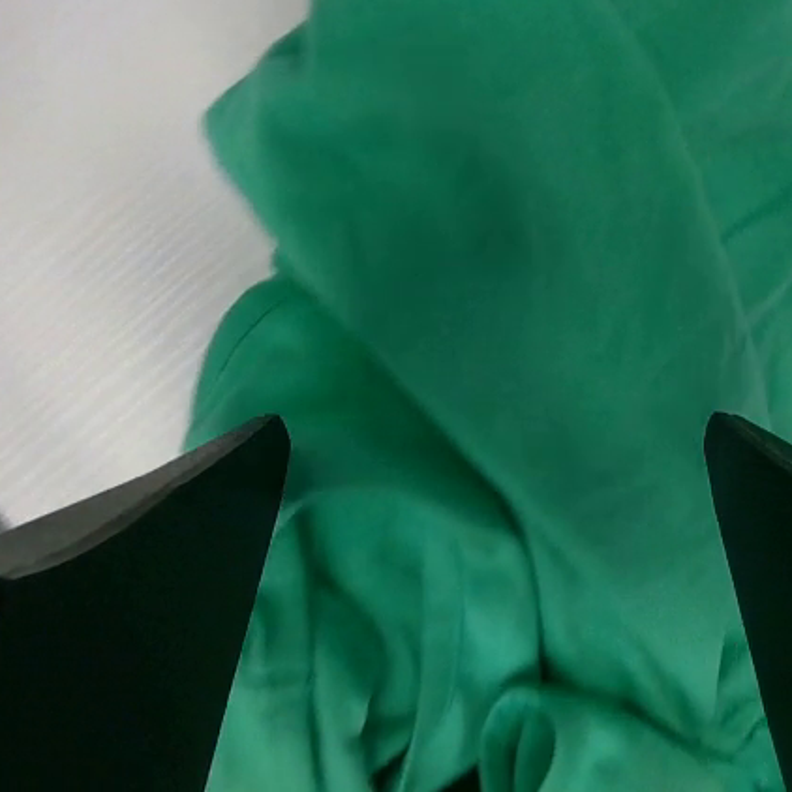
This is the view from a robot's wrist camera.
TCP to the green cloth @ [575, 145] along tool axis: 3.7 cm
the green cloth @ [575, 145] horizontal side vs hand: right
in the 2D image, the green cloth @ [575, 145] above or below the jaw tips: above
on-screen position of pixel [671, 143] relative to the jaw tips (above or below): above
